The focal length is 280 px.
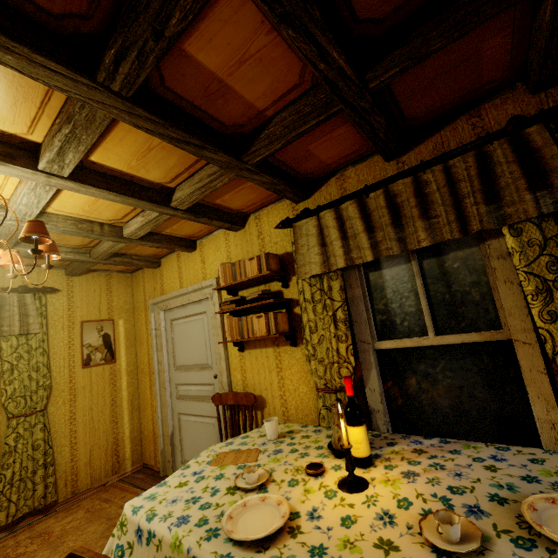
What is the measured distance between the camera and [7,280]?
336 centimetres

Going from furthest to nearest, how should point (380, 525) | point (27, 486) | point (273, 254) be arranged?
1. point (27, 486)
2. point (273, 254)
3. point (380, 525)

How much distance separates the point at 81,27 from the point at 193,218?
1.59m

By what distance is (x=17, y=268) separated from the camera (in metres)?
2.15

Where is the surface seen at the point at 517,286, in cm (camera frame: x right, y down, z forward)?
(139, 4, 163)

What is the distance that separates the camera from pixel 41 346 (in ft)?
11.1

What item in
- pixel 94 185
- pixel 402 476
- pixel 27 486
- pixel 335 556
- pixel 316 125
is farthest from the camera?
pixel 27 486

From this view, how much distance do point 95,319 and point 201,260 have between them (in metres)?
1.94

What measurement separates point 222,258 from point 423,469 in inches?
102

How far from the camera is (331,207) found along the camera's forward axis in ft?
7.91

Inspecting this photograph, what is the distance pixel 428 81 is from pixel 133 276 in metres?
4.46

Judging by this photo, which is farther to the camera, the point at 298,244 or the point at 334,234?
the point at 298,244

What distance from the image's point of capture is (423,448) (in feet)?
5.34

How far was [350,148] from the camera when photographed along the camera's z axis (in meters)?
2.11

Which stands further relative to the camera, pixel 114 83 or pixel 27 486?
pixel 27 486

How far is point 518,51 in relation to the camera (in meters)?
1.48

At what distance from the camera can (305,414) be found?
2473 mm

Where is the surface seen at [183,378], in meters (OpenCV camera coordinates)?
(-1.25, 1.31, 3.66)

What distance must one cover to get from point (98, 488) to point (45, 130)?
4216 mm

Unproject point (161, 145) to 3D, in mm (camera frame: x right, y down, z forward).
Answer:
(-745, -850, 1772)

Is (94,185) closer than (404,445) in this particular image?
No

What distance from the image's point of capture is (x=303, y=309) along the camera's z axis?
7.70 ft

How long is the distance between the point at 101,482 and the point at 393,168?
4.97 metres
